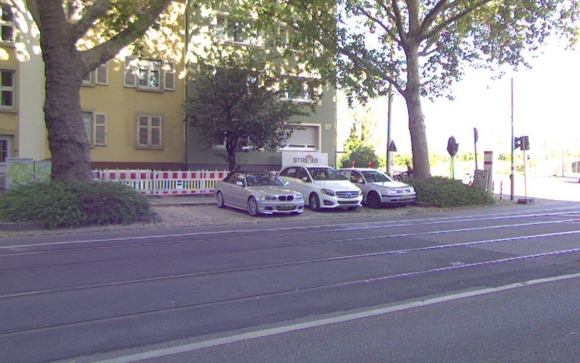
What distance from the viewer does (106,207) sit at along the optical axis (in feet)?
44.3

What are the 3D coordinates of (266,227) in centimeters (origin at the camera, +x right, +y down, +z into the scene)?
(-52, 99, 1158)

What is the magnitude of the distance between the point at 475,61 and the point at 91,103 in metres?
21.7

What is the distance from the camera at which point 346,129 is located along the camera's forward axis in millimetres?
72298

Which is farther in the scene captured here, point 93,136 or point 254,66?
point 254,66

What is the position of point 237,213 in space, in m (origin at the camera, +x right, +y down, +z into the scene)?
(-1.57, 0.93, 15.50)

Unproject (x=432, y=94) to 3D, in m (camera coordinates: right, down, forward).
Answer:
(7.37, -4.32, 25.90)

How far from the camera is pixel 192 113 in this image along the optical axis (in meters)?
26.2

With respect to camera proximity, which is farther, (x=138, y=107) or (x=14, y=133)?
(x=138, y=107)

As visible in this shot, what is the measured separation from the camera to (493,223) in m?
12.2

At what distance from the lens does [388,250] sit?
27.6 feet

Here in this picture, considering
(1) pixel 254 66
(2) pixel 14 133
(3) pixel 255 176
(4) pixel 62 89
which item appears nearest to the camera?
(4) pixel 62 89

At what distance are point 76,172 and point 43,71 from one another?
9.15 ft

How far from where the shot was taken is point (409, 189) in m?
19.2

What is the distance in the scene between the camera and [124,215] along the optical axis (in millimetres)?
13623

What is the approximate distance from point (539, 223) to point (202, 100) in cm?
1718

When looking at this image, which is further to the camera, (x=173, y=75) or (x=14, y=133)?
(x=173, y=75)

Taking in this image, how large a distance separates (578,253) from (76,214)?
11.2 m

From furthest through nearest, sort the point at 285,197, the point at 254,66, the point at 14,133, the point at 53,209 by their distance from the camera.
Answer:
the point at 254,66, the point at 14,133, the point at 285,197, the point at 53,209

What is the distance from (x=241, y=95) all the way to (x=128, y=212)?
16.8 m

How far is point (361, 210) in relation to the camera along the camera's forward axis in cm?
1725

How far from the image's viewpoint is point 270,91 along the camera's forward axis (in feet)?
92.4

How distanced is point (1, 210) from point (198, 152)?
15.3 m
